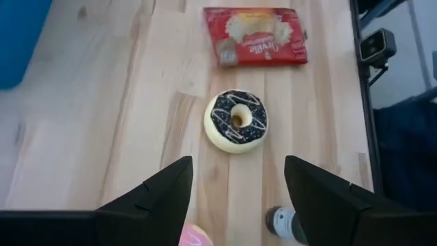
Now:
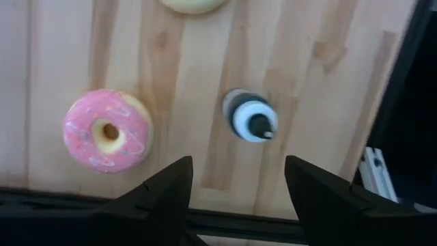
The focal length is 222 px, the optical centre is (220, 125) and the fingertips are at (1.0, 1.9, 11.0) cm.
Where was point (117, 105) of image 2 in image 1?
[190, 236]
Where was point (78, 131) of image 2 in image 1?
out of view
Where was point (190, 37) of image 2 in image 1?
[235, 172]
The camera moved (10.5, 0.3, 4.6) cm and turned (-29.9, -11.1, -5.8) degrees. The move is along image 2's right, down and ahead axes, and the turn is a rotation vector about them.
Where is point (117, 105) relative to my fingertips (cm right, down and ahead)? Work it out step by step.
In image 1: (190, 236)
Lens distortion: small
Corrected for the turn = (190, 236) rotated by (29.9, 11.1, 5.8) degrees = (231, 111)
Parallax in x = 231 - 117 = 114 px
Pixels from centre = 231 - 220 = 11 px
Depth = (focal length × move right - pixels from centre × move ahead) / parallax = (222 × 10.5 - 11 × 4.6) / 114 = (2331 - 50.6) / 114 = 2280.4 / 114 = 20.0 cm
Right of the camera = (x - centre x) × depth / focal length = (117 - 220) × 20.0 / 222 = -9.3 cm
Down from the camera = (y - centre y) × depth / focal length = (105 - 125) × 20.0 / 222 = -1.8 cm
From the fingertips = (right, down, depth) - fingertips = (-9.3, -1.8, 20.0) - (1.0, 1.9, 11.0) = (-10.3, -3.7, 9.0) cm
Is that point where the fingertips would close? no
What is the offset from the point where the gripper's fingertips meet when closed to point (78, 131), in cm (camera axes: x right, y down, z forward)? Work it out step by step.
In image 1: out of view, so can't triangulate
Depth ≈ 20.3 cm
Right of the camera ≈ -13.2 cm
Down from the camera ≈ 0.6 cm
From the fingertips = (right, down, depth) - fingertips = (-13.2, 0.6, 20.3) - (1.0, 1.9, 11.0) = (-14.2, -1.3, 9.3) cm
Is that point where the fingertips would close? no
